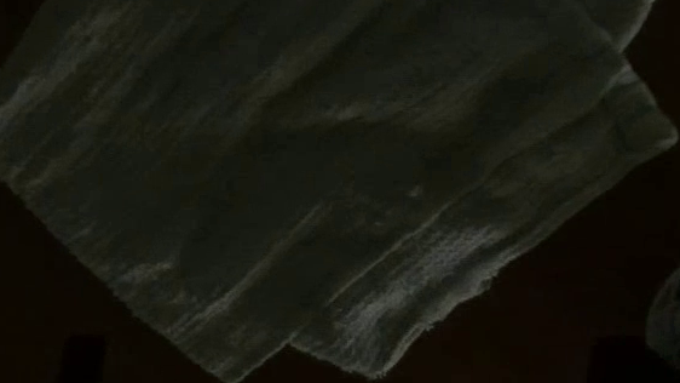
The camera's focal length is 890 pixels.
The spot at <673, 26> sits three hundred seventy-six millimetres from the camera.
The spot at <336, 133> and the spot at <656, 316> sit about one hundred sixty-four millimetres from each other.
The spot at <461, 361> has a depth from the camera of four hundred twenty-one millimetres.
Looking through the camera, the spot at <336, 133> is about three hundred seventy-five millimetres away.
